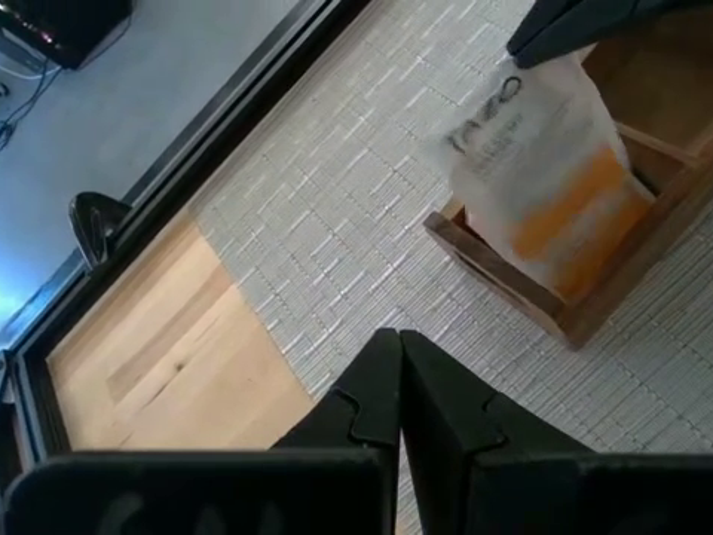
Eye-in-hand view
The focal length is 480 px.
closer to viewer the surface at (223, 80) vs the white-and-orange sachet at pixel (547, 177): the white-and-orange sachet at pixel (547, 177)
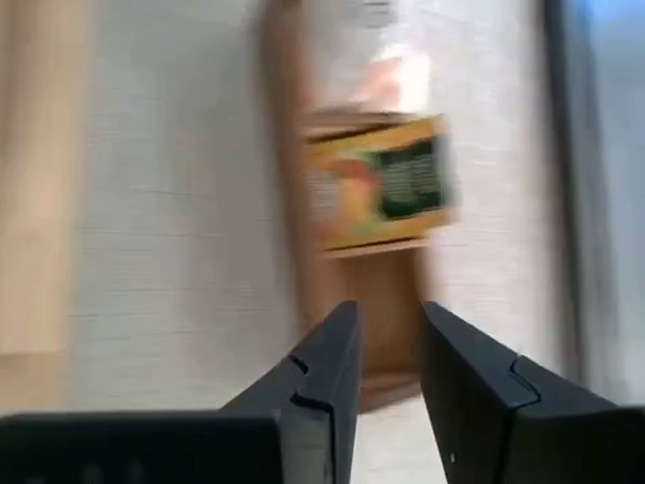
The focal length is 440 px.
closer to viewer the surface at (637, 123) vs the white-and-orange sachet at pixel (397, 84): the white-and-orange sachet at pixel (397, 84)
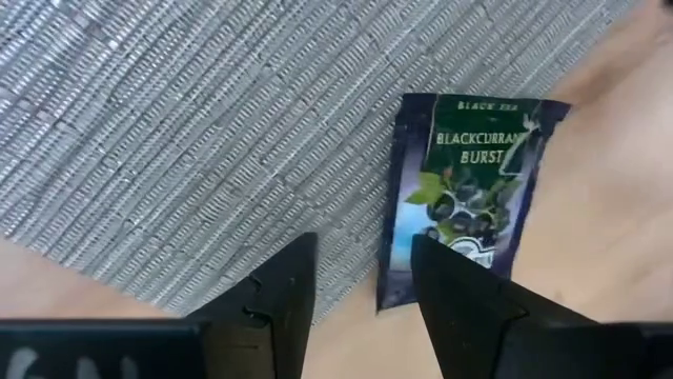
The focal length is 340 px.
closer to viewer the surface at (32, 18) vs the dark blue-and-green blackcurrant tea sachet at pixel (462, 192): the surface at (32, 18)
